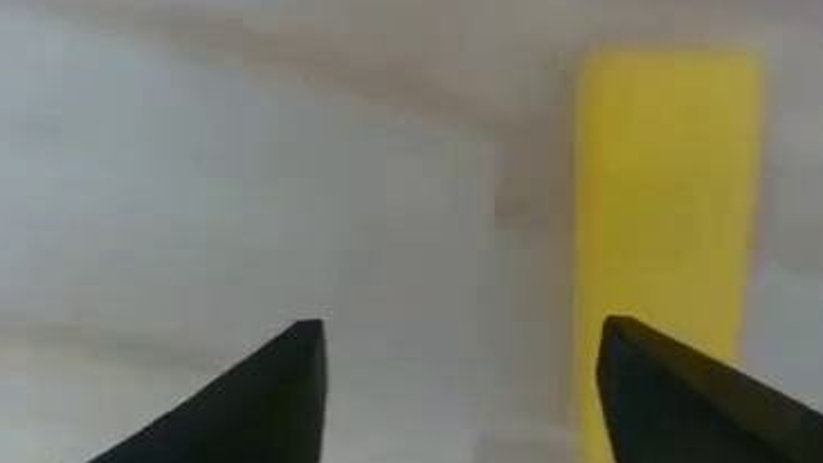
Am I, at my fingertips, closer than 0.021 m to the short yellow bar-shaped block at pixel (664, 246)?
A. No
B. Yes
A
